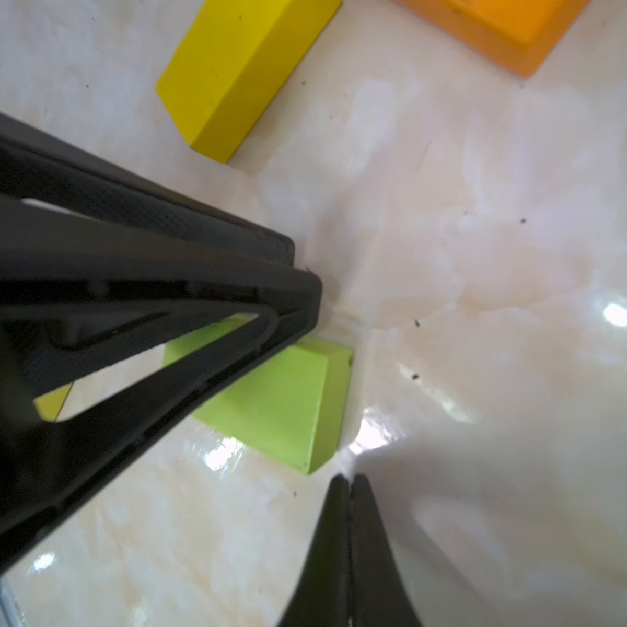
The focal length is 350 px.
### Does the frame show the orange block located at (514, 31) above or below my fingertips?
Above

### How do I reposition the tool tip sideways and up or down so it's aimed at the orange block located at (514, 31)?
Right by 3.1 cm; up by 10.2 cm

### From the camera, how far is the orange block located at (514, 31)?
7.0 cm

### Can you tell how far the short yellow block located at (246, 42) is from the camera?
10.0 cm

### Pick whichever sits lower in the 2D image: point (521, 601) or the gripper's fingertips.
Point (521, 601)

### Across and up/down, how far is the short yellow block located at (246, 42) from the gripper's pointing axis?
Left by 3.3 cm; up by 10.5 cm

